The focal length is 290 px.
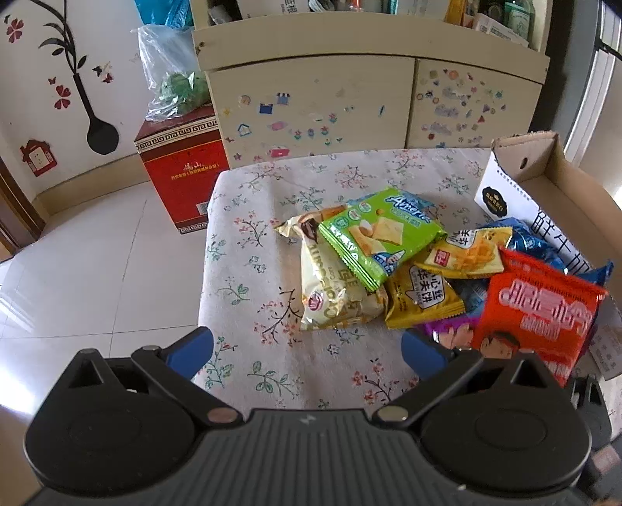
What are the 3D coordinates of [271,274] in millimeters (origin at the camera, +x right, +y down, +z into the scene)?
(-33, 13, 271)

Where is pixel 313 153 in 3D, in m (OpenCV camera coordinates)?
(0.009, -0.155, 0.398)

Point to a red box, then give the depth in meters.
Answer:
(183, 171), 0.574 meters

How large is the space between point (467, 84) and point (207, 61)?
35.7 cm

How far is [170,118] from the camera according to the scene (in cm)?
51.4

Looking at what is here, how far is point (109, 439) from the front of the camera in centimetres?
4.2

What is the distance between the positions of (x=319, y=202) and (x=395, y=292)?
0.159m

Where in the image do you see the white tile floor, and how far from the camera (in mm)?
[89, 265], 686 mm

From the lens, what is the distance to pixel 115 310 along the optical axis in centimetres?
59.2

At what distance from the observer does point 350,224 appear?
227 millimetres

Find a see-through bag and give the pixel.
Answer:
[171,78]

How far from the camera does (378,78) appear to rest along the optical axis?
31.2cm

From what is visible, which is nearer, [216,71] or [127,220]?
[216,71]

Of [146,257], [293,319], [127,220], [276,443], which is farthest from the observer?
[127,220]

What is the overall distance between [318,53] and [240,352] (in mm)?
337

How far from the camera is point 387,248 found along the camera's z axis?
0.210m

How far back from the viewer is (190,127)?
0.501 m

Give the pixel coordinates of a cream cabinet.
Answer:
[311, 105]

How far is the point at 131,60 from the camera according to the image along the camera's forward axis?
1.842ft

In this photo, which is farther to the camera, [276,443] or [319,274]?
[319,274]

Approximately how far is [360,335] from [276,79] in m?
0.304
